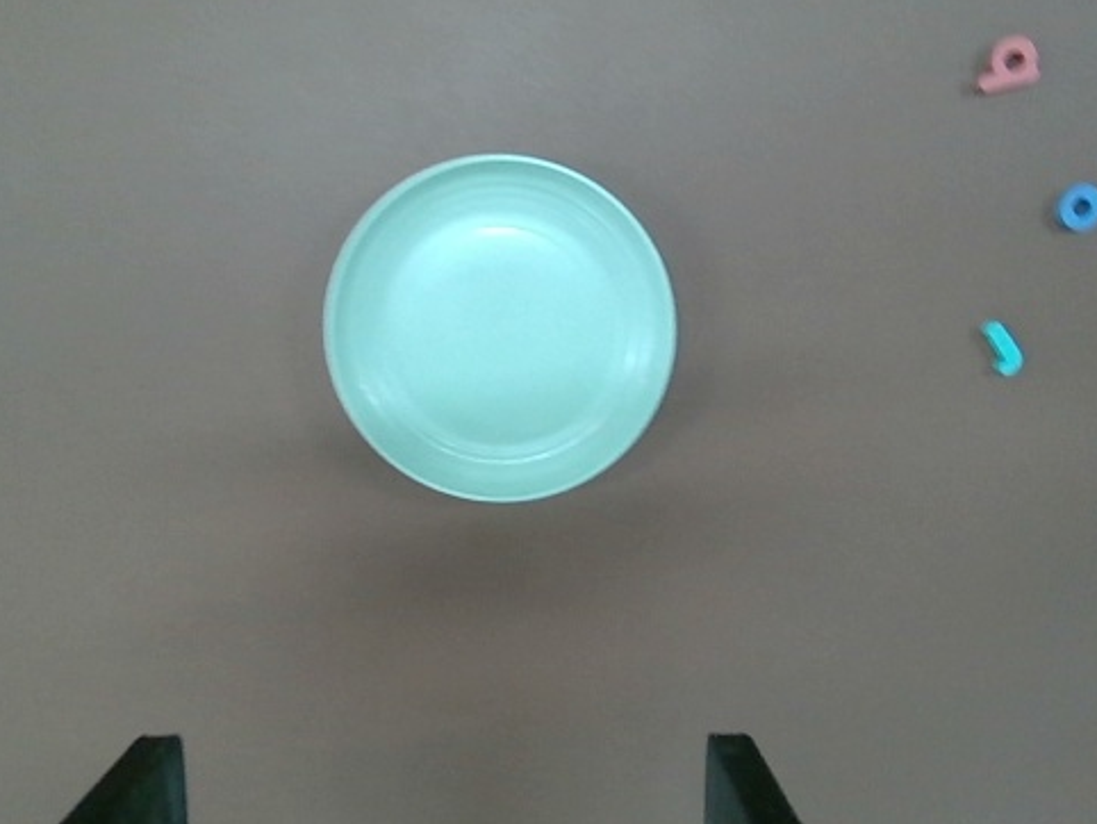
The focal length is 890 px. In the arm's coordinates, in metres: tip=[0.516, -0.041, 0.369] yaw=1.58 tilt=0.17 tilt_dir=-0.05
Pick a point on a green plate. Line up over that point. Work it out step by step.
Green plate: pixel (504, 328)
Going straight down, the gripper lands at: (491, 363)
Error right in the image ≈ 0.008 m
Error up in the image ≈ 0.021 m
Image right, in the arm's axes = (cos(yaw), sin(yaw)) = (cos(1.58), sin(1.58)) = (-0.009, 1.000)
Image up, in the arm's axes = (-sin(yaw), cos(yaw)) = (-1.000, -0.009)
Move = error right * image right + error up * image up = 0.008 * (-0.009, 1.000) + 0.021 * (-1.000, -0.009) = (-0.021, 0.008) m
Target = tip + move = (0.516, -0.041) + (-0.021, 0.008) = (0.495, -0.033) m
Length of the move = sqrt((-0.021)^2 + 0.008^2) = 0.022 m
Lined up to begin with (within 0.02 m)? 0.022 >= 0.02, so no
